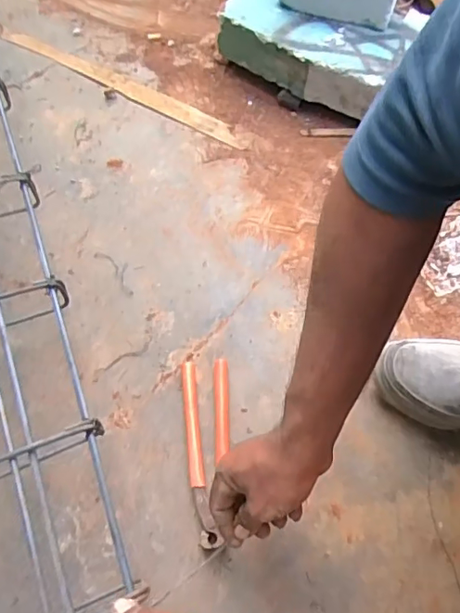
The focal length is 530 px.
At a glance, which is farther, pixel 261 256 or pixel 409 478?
pixel 261 256

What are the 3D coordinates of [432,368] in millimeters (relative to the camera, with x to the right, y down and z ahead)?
(243, 74, 621)

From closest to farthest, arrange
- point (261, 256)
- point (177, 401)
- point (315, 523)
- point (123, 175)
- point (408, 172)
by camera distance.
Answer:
point (408, 172) → point (315, 523) → point (177, 401) → point (261, 256) → point (123, 175)

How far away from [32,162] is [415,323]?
2.154ft

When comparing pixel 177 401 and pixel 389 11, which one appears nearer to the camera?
pixel 177 401

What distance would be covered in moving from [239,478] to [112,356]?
0.962 ft

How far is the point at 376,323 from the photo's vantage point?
42.0 cm

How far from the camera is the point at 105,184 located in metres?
0.860

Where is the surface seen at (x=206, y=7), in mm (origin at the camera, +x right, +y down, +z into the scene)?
(-48, -615, 1095)

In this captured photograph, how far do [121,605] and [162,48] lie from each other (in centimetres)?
93.8

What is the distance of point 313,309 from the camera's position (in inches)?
16.79

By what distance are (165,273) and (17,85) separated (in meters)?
0.513

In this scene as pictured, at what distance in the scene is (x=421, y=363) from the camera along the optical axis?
2.051 feet

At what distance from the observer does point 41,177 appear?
0.870m

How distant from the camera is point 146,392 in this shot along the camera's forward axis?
684 millimetres

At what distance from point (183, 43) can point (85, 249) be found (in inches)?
19.74

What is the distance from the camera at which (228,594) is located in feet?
1.853

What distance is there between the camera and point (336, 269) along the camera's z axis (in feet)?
1.323

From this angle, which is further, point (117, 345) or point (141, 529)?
point (117, 345)

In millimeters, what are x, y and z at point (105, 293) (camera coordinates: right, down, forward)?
(-175, -18, 755)

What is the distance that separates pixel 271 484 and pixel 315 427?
65 millimetres

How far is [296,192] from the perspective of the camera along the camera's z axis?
2.721ft

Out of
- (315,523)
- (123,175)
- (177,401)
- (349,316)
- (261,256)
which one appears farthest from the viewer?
(123,175)
